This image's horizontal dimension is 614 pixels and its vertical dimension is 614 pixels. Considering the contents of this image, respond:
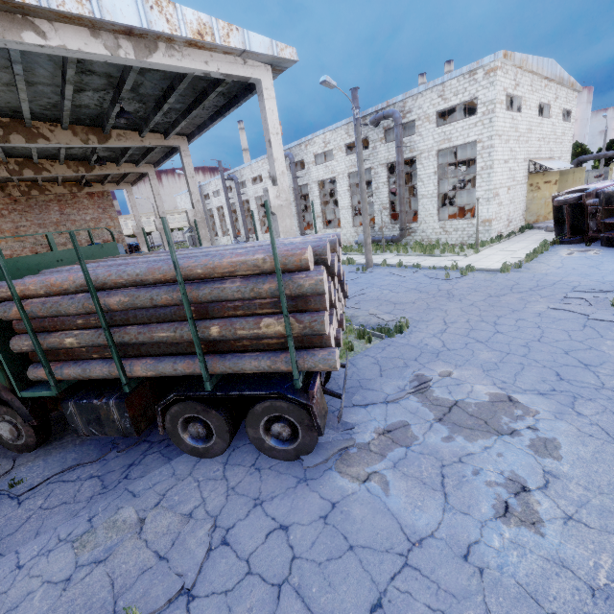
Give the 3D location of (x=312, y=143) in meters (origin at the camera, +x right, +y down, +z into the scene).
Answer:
(0.55, -17.05, 32.00)

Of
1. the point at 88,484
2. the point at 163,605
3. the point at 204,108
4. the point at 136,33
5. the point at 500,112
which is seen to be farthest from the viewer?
the point at 500,112

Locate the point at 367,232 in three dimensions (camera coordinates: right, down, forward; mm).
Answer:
(3764, -4594, 18969)

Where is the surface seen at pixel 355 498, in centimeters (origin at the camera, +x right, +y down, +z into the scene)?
(71, 279, 448)

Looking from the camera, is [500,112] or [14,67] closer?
[14,67]

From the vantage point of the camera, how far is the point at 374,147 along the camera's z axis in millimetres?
26594

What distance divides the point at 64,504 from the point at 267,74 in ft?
34.8

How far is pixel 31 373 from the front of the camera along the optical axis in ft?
17.8

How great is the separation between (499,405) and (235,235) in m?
47.6

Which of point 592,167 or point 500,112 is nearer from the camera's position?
point 500,112

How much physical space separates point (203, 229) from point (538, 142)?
89.7 feet

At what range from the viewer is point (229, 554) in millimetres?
3984

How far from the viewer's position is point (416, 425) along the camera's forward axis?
5715mm

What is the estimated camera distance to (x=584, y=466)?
4438 mm

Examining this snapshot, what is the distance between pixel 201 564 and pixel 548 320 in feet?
33.7

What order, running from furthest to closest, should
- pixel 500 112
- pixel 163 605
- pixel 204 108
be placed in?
pixel 500 112 > pixel 204 108 > pixel 163 605

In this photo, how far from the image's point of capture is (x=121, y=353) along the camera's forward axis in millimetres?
5148

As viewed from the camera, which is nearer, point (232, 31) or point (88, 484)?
point (88, 484)

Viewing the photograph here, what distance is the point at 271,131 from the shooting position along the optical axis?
872cm

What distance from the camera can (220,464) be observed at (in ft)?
18.0

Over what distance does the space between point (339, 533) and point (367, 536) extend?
1.22 ft

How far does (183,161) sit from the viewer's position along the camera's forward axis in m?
13.8

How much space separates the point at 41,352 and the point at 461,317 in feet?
35.5
